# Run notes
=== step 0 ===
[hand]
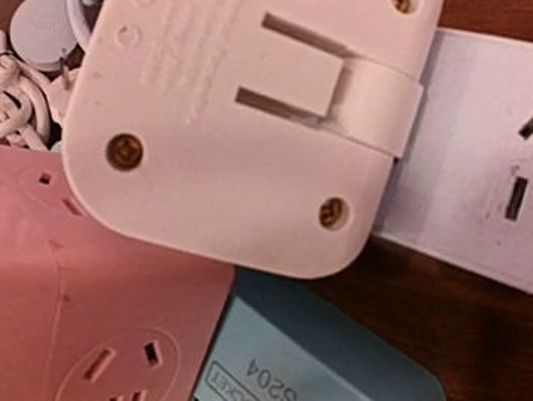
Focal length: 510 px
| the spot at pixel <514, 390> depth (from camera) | 99mm |
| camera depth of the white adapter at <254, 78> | 77mm |
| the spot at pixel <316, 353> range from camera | 100mm |
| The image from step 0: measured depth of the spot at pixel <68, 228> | 88mm |
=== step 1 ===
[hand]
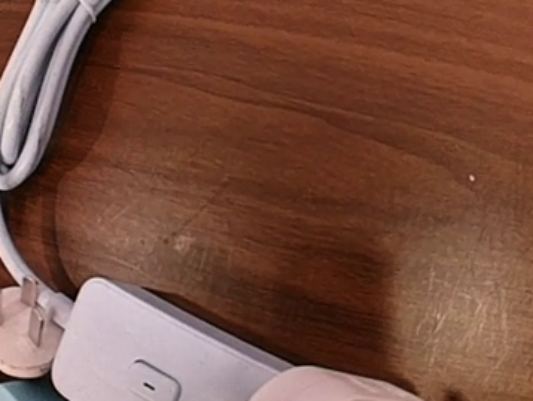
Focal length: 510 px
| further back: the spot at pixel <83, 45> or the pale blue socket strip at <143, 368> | The spot at pixel <83, 45> |
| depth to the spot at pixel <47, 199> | 205mm |
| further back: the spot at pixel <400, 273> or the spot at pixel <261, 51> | The spot at pixel <261, 51> |
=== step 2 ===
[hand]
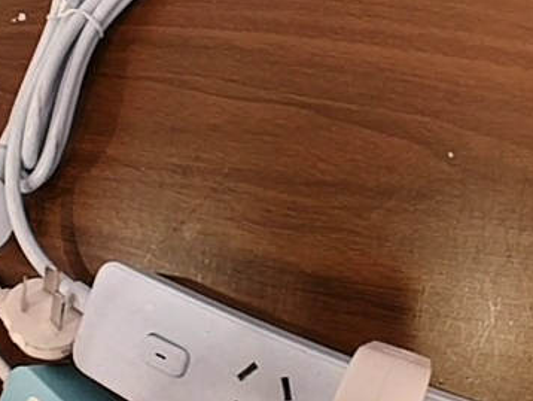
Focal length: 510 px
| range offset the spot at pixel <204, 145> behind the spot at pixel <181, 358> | 49mm |
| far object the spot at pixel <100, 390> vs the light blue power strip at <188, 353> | The spot at pixel <100, 390> |
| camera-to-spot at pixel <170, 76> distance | 223mm |
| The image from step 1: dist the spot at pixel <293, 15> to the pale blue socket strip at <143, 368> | 141mm |
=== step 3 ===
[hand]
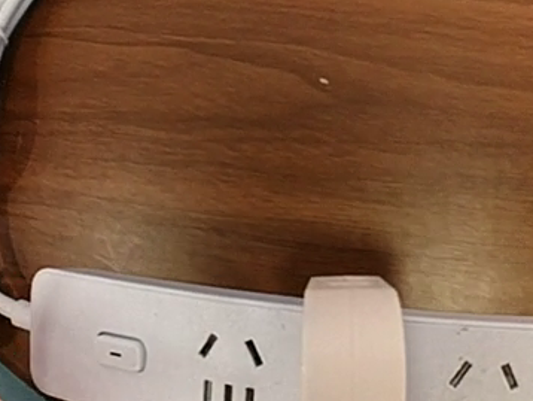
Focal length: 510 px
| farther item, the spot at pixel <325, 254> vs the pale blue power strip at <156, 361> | The spot at pixel <325, 254> |
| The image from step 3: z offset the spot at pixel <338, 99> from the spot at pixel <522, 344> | 61mm |
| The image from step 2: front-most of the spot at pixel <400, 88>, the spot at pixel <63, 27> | The spot at pixel <400, 88> |
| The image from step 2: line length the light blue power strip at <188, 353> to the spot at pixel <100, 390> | 55mm |
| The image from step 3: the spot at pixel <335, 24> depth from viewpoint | 181mm |
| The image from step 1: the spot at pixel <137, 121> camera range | 200mm |
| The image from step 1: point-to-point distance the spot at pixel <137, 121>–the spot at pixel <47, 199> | 52mm |
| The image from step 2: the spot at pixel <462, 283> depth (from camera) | 164mm |
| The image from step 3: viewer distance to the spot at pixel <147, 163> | 189mm |
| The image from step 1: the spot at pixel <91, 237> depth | 194mm |
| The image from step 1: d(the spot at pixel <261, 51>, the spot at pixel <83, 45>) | 88mm |
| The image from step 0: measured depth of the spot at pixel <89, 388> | 91mm |
